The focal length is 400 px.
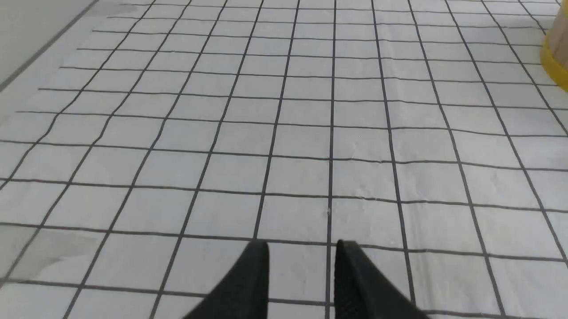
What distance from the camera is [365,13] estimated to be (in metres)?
0.547

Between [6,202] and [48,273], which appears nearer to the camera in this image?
[48,273]

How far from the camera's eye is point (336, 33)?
50.7 centimetres

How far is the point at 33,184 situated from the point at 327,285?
24.4 cm

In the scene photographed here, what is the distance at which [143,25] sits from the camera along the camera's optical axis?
530 millimetres

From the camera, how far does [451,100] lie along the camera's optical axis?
1.298ft

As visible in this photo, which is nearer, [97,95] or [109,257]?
[109,257]

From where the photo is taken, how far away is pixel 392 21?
52.8 centimetres

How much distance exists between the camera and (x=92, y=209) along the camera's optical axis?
0.300 m

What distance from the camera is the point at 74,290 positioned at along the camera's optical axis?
25.2cm

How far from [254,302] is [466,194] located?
26.4cm

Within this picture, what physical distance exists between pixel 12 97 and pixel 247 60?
0.246 m

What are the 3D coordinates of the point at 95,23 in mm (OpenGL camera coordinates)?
(-256, 189, -537)

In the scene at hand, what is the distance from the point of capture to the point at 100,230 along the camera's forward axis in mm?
286

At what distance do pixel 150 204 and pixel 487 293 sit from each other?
0.779 feet

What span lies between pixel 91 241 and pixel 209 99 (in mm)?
182

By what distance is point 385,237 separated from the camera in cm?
27.8

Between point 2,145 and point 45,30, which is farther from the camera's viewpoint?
point 45,30

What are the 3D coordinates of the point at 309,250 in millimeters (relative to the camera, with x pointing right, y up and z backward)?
(15, -58, -271)

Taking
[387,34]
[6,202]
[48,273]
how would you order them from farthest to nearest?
1. [387,34]
2. [6,202]
3. [48,273]

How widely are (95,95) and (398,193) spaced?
31.4 centimetres

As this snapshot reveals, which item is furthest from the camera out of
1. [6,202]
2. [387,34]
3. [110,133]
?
[387,34]

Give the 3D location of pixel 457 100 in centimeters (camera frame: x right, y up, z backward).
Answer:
(16.8, 6.4, -39.7)
